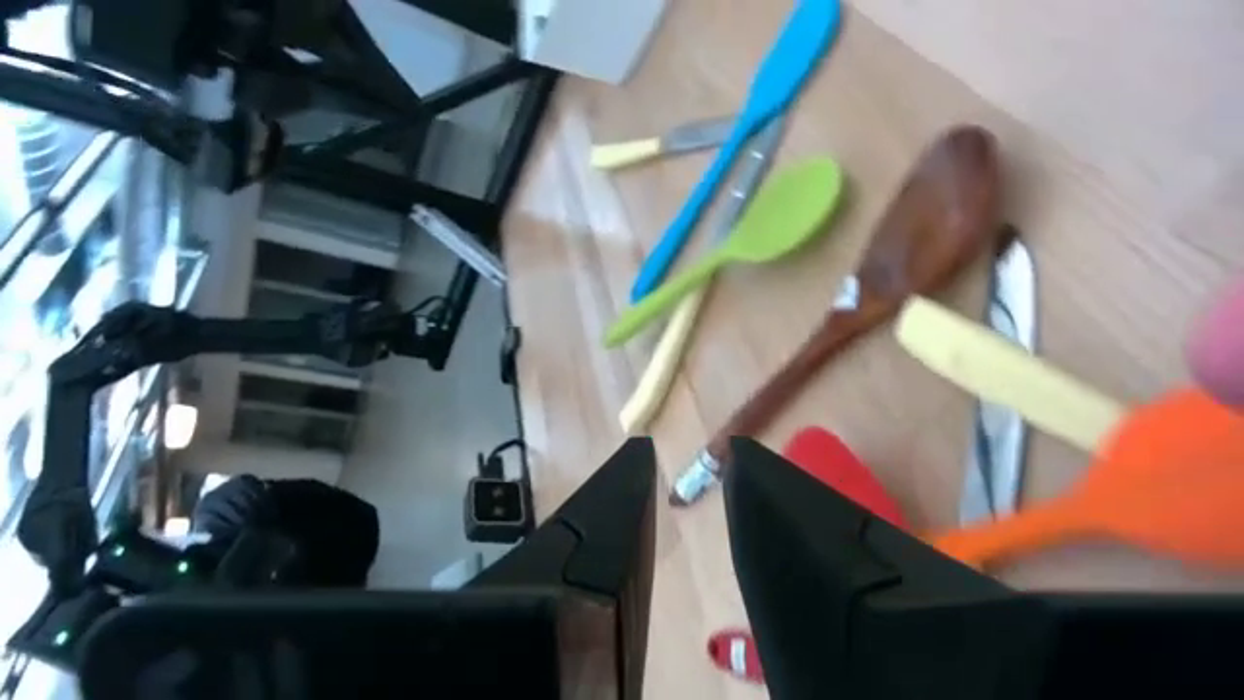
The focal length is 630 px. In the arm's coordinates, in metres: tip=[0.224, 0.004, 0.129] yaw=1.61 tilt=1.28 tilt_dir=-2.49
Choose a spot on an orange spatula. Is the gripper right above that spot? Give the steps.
Orange spatula: at (1149, 477)
Where the gripper would land: (1081, 541)
Error right in the picture: about 0.022 m
Error up in the picture: about 0.008 m
Picture right, in the arm's axes = (cos(yaw), sin(yaw)) = (cos(1.61), sin(1.61)) = (-0.039, 0.999)
Picture up, in the arm's axes = (-sin(yaw), cos(yaw)) = (-0.999, -0.039)
Move = error right * picture right + error up * picture up = 0.022 * (-0.039, 0.999) + 0.008 * (-0.999, -0.039) = (-0.009, 0.022) m
New position = tip + move = (0.224, 0.004) + (-0.009, 0.022) = (0.215, 0.026) m
Length of the move = sqrt((-0.009)^2 + 0.022^2) = 0.024 m
Lined up (within 0.02 m)? 0.024 >= 0.02, so no
